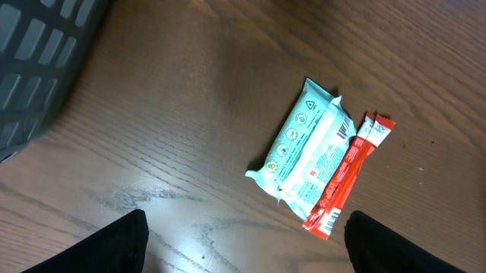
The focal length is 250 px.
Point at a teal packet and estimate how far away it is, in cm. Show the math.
Location: (311, 144)
Edges: (275, 197), (340, 96)
Apparent size = √((340 − 275)² + (197 − 96)²) = 120 px
Actual size ≈ 12.9 cm
Distance from the camera = focal length × actual size ÷ apparent size = 250 × 12.9 ÷ 120 = 26.9 cm
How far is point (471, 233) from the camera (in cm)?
31.7
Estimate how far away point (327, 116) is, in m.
0.254
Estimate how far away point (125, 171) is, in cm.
25.7
